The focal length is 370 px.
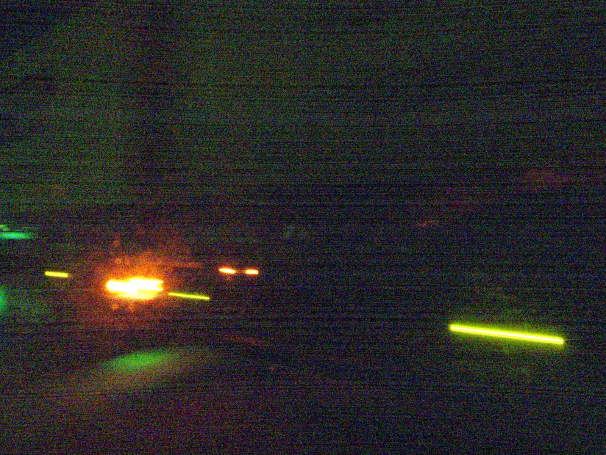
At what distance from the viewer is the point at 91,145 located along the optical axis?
4363 millimetres

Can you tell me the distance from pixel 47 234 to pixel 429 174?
5000mm

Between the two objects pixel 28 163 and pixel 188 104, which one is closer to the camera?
pixel 188 104

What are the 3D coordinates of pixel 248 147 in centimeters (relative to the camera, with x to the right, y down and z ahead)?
(-43, -61, 302)

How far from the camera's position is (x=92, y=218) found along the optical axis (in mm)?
4298

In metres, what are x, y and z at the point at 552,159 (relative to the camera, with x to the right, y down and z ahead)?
(1.15, -0.30, 1.65)

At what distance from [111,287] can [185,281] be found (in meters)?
0.92

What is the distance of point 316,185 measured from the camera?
2.51 m

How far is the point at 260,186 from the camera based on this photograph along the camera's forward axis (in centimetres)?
286

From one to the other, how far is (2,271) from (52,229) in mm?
2391

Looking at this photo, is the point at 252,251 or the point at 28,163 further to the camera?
the point at 28,163

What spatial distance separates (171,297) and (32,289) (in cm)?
281

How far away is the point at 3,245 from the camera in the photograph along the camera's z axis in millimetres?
5913

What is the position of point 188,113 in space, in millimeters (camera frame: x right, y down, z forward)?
(-1014, -977, 3404)

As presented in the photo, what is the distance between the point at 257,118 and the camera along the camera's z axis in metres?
2.89

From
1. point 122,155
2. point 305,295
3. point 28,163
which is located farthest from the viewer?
point 28,163

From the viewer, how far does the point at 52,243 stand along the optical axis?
5.00m

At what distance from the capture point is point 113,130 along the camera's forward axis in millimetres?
4101

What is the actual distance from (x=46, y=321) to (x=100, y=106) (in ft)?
9.70

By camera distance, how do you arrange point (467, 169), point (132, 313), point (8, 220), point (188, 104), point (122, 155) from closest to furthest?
1. point (467, 169)
2. point (188, 104)
3. point (122, 155)
4. point (132, 313)
5. point (8, 220)

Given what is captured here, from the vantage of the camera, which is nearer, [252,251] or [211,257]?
[252,251]

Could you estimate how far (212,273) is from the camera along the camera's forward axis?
13.9ft

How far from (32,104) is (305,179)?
4763mm
